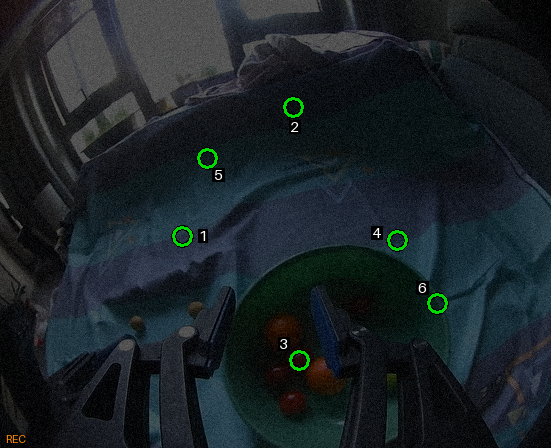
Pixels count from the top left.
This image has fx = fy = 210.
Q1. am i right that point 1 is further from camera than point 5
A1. No.

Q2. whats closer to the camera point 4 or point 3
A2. point 3

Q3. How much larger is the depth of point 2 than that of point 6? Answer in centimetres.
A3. 34.2

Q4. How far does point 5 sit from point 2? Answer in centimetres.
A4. 26.4

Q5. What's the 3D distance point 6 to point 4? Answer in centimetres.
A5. 16.4

